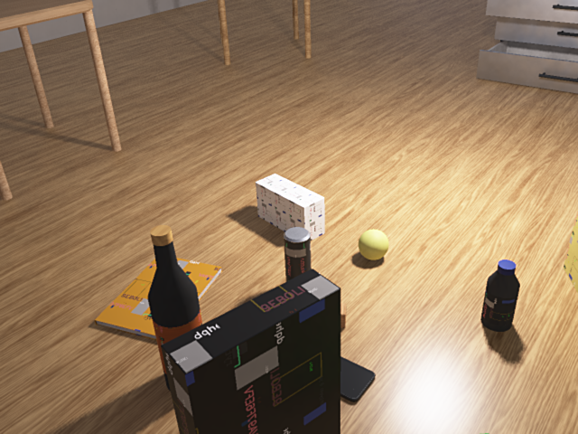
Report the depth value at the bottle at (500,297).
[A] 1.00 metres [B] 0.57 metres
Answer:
A
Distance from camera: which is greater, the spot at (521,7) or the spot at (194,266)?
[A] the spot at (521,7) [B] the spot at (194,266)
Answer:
A
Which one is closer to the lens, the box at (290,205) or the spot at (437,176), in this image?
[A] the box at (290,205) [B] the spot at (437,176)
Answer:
A
